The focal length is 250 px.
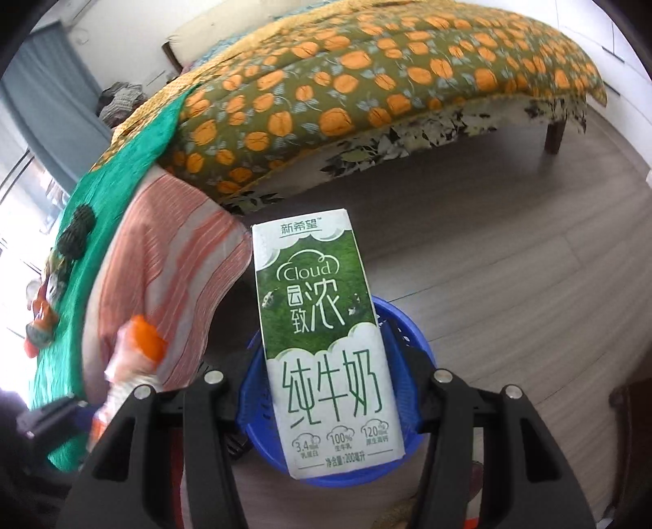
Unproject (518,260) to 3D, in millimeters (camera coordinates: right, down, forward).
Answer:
(471, -21, 480)

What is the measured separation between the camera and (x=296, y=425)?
0.080 metres

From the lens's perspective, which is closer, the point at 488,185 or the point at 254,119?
the point at 254,119

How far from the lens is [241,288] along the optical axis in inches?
27.85

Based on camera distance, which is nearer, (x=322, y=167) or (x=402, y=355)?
(x=402, y=355)

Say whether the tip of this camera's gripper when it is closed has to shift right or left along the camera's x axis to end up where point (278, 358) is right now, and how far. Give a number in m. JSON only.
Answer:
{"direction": "left", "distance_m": 0.020}

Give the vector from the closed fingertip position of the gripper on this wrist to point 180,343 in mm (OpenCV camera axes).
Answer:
(-192, 60, 149)

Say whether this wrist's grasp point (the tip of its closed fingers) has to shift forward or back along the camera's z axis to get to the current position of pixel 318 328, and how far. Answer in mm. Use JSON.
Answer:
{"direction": "back", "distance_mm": 33}

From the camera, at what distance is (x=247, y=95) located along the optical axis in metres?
0.350

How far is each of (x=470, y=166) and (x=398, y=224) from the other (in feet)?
1.097

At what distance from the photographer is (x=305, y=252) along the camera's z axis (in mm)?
110

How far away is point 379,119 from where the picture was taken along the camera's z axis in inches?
13.59

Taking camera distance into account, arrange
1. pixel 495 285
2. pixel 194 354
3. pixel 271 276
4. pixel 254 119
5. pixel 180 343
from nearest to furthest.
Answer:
pixel 271 276 < pixel 180 343 < pixel 194 354 < pixel 254 119 < pixel 495 285

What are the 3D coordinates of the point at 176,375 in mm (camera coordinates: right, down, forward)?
(-194, 138, 262)

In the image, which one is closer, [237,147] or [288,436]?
[288,436]

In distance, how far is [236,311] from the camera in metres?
0.675

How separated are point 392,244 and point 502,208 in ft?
1.113

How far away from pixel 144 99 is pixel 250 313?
8.209ft

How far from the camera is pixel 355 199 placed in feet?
2.364

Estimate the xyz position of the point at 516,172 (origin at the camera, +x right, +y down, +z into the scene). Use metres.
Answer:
(0.606, -0.307, 0.580)

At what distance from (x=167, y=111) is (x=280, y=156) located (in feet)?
1.168

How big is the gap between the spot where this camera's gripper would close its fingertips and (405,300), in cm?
44.9

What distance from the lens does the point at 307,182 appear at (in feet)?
1.840

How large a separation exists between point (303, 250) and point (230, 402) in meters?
0.070

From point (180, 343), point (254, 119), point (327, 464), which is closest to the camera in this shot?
point (327, 464)

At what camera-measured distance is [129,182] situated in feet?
0.845

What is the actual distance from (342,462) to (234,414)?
0.046m
